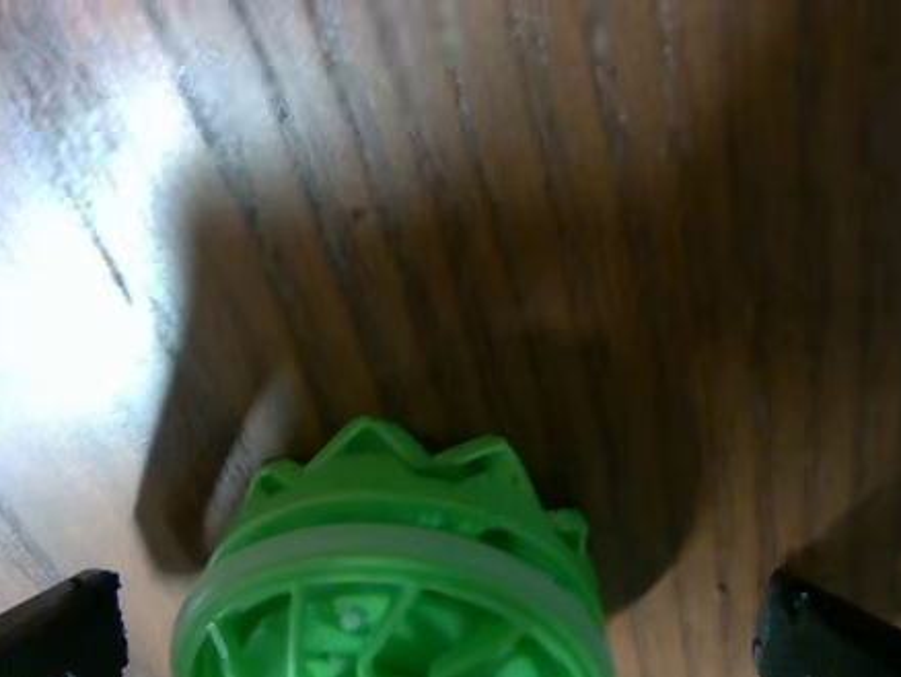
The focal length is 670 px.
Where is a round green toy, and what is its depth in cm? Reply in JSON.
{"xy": [391, 618], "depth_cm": 6.9}
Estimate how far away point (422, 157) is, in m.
0.07
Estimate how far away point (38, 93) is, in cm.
6.7
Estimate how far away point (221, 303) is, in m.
0.08
